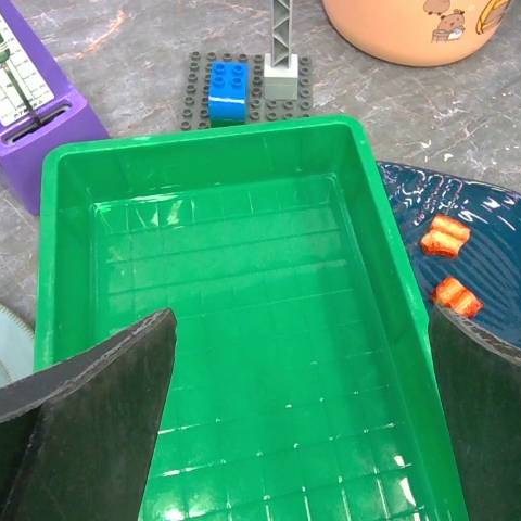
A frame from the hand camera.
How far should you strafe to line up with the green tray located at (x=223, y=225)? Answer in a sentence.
Relative to the jaws, the side-to-side position of the green tray located at (x=223, y=225) is 70 mm to the left.

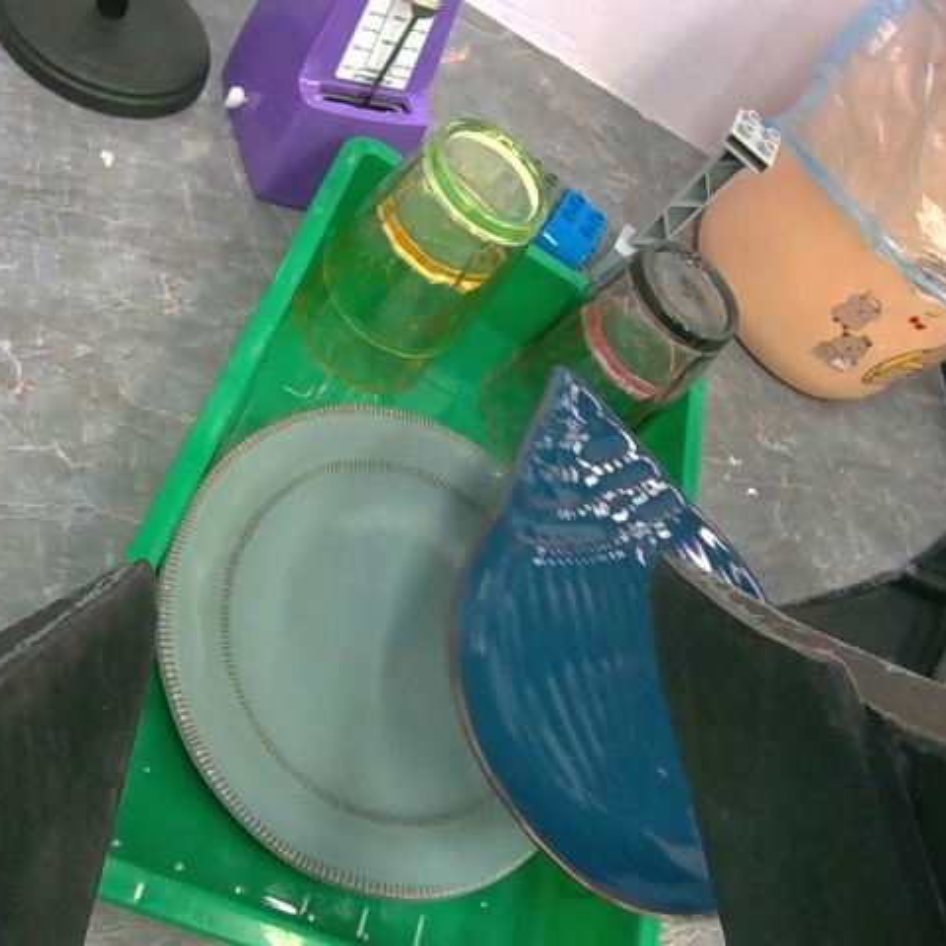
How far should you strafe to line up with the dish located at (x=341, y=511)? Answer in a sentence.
Relative to the jaws, the side-to-side position of the dish located at (x=341, y=511) is 31 mm to the left.

